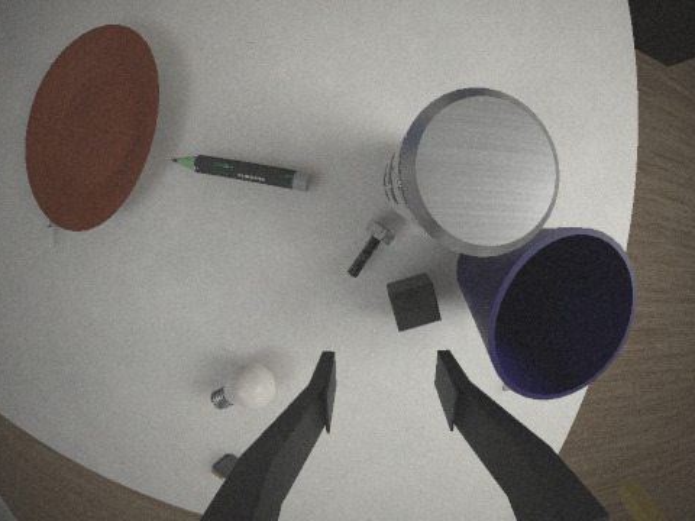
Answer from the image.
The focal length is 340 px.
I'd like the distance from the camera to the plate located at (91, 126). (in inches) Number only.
8.7

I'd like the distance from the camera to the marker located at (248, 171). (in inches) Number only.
8.4

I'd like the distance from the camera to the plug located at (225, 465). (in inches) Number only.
10.7

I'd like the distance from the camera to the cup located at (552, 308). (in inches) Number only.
7.4

